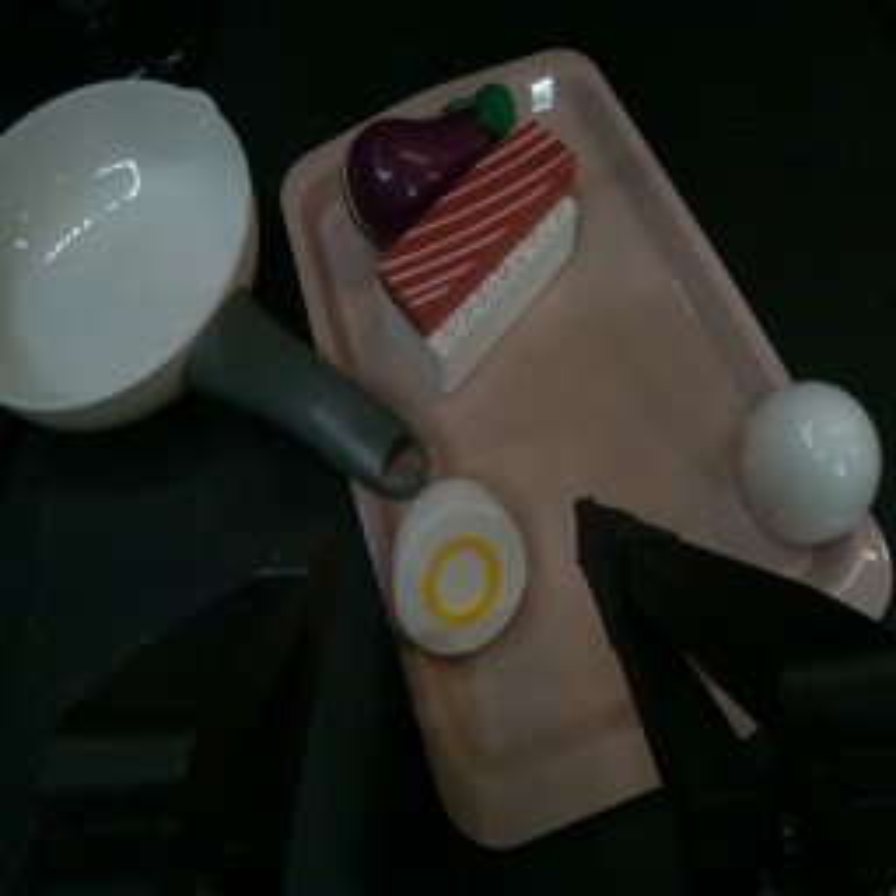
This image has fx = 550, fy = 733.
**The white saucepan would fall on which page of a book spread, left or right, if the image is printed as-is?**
left

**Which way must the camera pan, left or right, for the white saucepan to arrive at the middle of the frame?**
left

